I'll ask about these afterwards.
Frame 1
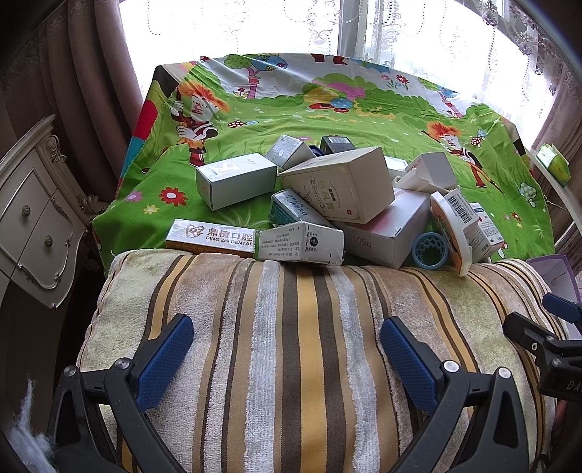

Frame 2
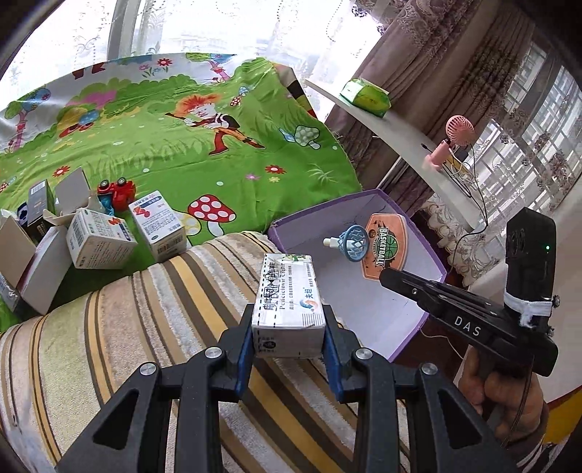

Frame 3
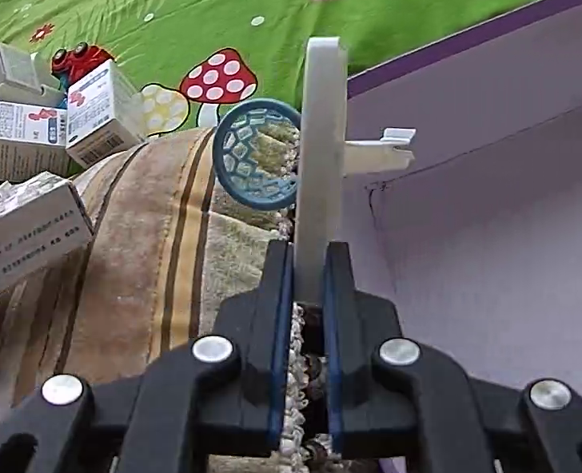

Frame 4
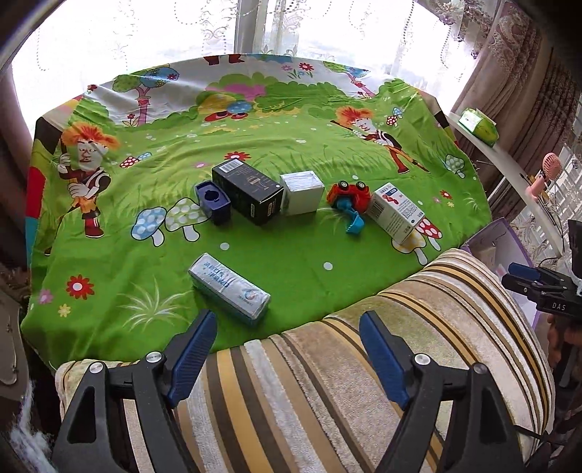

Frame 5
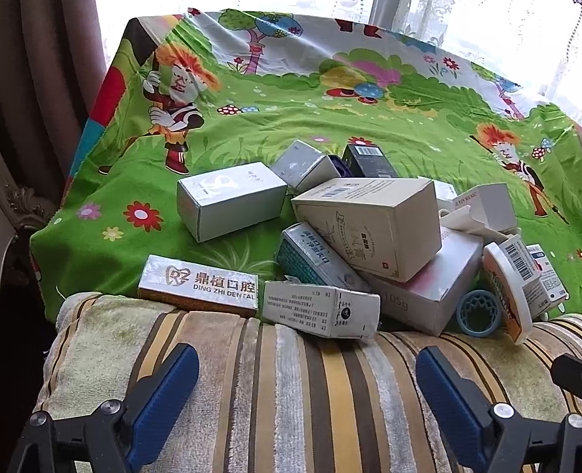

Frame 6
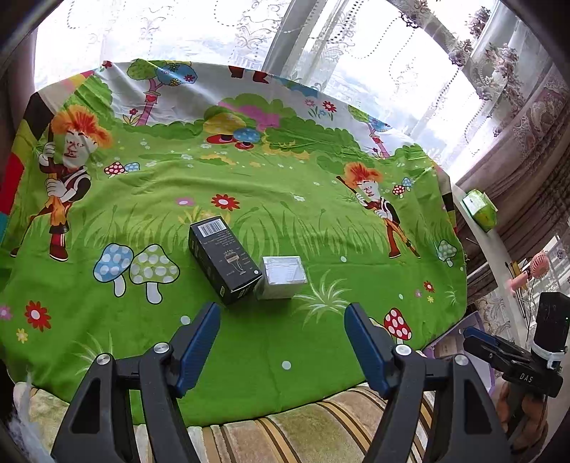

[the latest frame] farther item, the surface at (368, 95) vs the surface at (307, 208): the surface at (368, 95)
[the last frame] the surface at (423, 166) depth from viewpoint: 47 cm
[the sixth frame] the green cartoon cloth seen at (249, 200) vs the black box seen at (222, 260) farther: the green cartoon cloth
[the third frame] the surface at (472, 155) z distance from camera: 33 cm
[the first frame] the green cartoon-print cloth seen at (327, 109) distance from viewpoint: 45 cm
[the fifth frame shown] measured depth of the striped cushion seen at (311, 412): 10 cm
